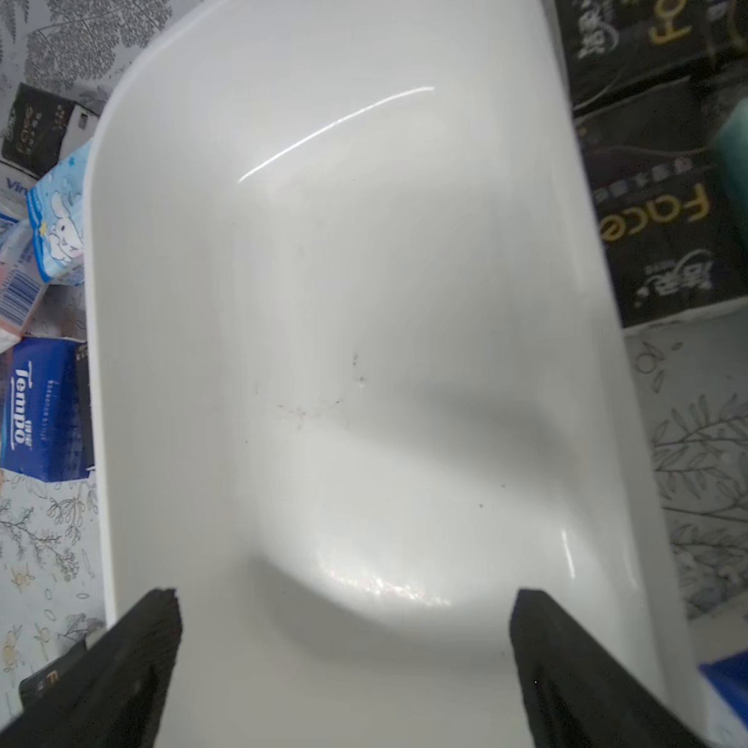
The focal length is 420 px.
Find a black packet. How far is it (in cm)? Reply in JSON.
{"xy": [681, 271], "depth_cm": 11.6}
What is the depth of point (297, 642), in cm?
17.7
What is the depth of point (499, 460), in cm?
15.5
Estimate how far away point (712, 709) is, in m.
0.126
